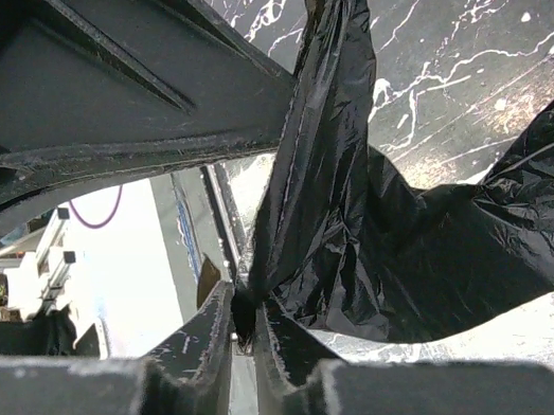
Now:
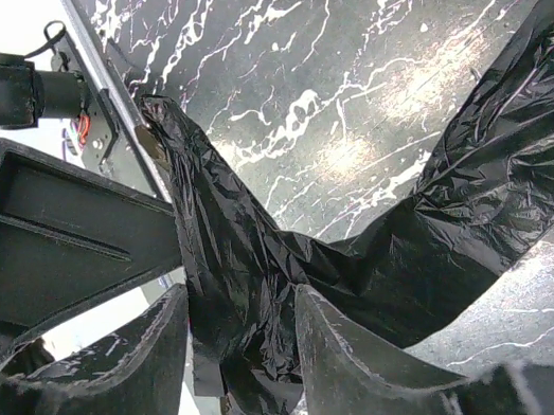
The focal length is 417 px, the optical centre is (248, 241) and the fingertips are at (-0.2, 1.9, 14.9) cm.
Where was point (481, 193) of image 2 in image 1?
[553, 195]
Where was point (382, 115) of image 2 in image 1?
[460, 112]
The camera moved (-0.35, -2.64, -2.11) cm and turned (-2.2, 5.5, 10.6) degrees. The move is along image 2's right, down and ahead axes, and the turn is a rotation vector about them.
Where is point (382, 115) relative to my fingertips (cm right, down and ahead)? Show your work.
Match in image 1: (460, 112)
Lens distortion: small
Corrected for the turn = (460, 112) rotated by (2.2, -5.5, -10.6) degrees = (387, 67)
Parallax in y = 67 - 115 = -48 px
Pixels from centre = 67 - 241 = -174 px
Depth = (focal length * move down - pixels from centre * move ahead) / parallax = (417 * (-2.64) - (-174) * (-2.11)) / (-48) = (-1100.88 - 367.14) / (-48) = -1468.02 / (-48) = 30.6 cm
Right of the camera = (x - centre x) * depth / focal length = (382 - 248) * 30.6 / 417 = 9.8 cm
Down from the camera = (y - centre y) * depth / focal length = (115 - 241) * 30.6 / 417 = -9.2 cm
From the fingertips = (right, down, depth) - fingertips = (9.8, -9.2, 30.6) - (-0.2, 1.9, 14.9) = (10.0, -11.1, 15.7) cm
Would closing now pinch that exact spot? no
